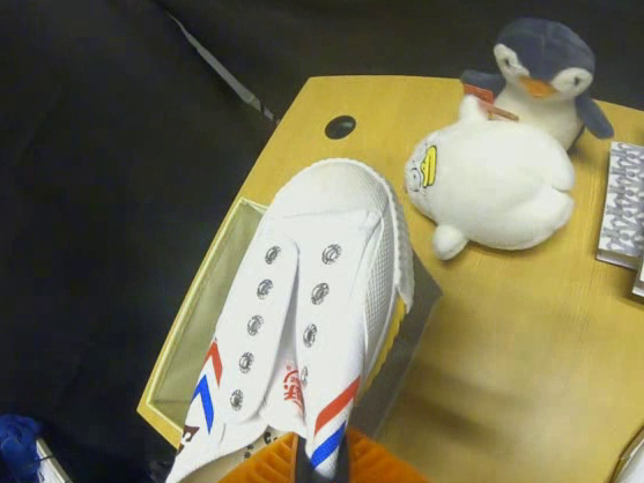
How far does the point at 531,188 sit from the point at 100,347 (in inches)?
39.42

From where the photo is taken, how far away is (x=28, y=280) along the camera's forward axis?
657 mm

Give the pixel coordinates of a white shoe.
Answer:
(300, 314)

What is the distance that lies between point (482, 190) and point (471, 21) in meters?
0.353

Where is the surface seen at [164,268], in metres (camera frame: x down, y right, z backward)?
(0.073, -0.406, -0.920)

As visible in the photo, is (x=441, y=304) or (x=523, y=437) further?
(x=441, y=304)

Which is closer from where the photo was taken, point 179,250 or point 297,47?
point 297,47

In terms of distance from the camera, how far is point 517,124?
1.108 ft

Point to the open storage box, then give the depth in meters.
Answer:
(190,337), 0.357 meters

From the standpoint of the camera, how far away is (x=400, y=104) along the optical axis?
1.971 ft

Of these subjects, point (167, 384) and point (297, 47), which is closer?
point (167, 384)

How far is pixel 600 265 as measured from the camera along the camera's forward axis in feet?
1.128

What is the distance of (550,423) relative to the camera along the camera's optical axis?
29.1 cm

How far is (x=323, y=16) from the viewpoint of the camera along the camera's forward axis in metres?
0.567

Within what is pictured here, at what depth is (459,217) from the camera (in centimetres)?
36.8

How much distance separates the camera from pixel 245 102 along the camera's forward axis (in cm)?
92.9

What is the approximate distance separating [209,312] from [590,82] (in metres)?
0.472

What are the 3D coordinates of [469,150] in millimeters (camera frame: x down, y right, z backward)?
(-106, 144, -346)

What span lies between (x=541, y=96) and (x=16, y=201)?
89.9 cm
